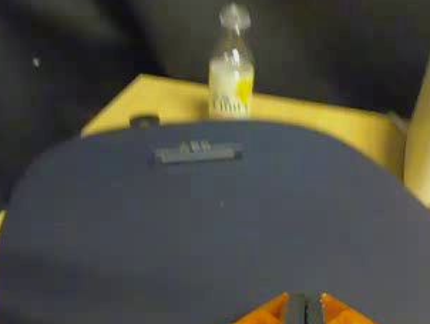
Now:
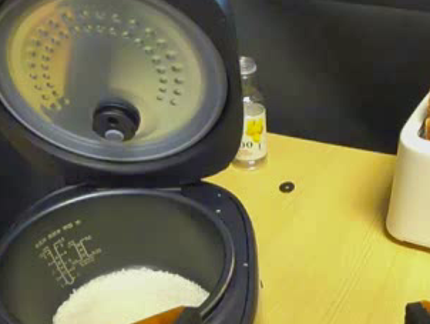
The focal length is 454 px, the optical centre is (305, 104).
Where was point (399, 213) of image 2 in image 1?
[427, 172]
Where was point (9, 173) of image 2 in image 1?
out of view
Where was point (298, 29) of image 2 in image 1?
out of view
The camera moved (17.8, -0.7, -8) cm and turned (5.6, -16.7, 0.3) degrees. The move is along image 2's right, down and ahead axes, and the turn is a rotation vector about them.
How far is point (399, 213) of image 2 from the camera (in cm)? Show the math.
Same point in image 1: (427, 172)
Lens distortion: too large to triangulate
Depth by eye ≈ 53.3 cm
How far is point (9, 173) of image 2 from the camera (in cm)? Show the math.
Same point in image 1: out of view, so can't triangulate
Depth by eye ≈ 90.8 cm
